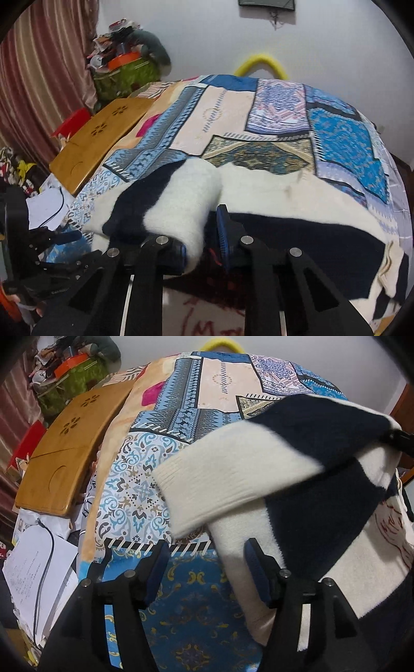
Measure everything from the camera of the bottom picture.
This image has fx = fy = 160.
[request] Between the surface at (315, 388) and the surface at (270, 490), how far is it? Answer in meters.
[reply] 0.554
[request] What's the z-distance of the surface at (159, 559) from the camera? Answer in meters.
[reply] 0.101
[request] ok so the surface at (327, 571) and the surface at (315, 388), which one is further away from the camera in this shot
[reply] surface at (315, 388)
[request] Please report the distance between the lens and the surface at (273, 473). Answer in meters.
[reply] 0.113
